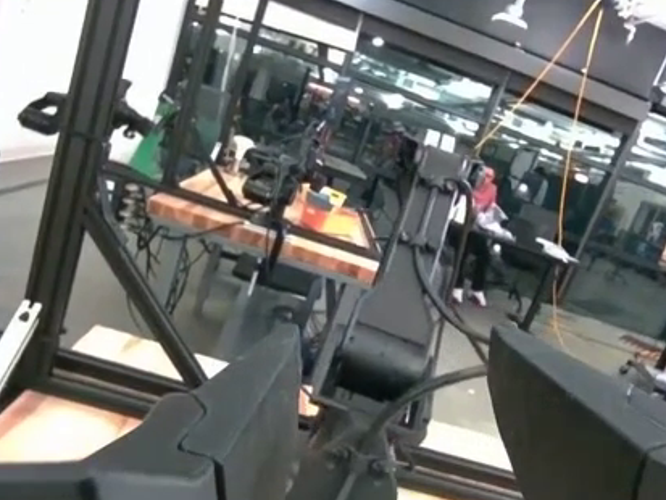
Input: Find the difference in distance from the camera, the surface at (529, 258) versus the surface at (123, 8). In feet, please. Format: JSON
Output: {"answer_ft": 14.2}
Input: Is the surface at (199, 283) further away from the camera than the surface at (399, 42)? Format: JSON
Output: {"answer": false}
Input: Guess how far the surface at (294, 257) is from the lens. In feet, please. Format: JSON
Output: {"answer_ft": 5.3}
